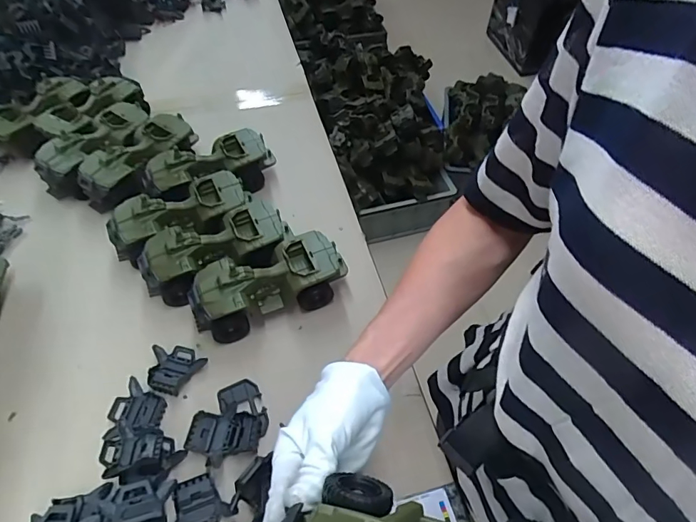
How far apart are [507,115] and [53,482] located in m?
1.52

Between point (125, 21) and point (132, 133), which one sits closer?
point (132, 133)

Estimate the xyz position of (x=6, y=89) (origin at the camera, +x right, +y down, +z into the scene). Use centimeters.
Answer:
(-61.2, -30.7, 82.6)

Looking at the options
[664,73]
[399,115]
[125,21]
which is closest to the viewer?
[664,73]

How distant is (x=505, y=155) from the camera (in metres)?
0.34

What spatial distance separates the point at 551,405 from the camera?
0.26m

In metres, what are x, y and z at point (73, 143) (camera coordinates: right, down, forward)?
(-0.410, -0.175, 0.689)

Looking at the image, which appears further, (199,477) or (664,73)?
(199,477)

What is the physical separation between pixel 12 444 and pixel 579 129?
619mm

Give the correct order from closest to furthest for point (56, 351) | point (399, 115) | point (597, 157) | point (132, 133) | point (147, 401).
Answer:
point (597, 157)
point (147, 401)
point (56, 351)
point (132, 133)
point (399, 115)

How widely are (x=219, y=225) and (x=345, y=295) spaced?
0.20 metres

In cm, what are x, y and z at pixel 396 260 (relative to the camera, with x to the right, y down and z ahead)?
(16.5, -0.1, 157.7)

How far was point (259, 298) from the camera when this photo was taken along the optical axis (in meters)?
0.57

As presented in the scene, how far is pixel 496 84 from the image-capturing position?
1566 millimetres

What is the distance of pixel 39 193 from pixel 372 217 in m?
0.92

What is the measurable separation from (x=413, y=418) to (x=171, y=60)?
0.99 meters

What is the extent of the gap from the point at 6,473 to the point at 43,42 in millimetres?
735

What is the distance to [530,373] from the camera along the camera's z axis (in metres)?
0.26

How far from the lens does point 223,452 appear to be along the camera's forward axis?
477 millimetres

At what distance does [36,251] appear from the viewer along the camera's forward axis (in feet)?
2.17

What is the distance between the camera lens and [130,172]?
2.176ft

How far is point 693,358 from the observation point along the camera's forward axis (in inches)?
6.91

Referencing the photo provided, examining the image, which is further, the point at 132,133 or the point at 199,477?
the point at 132,133
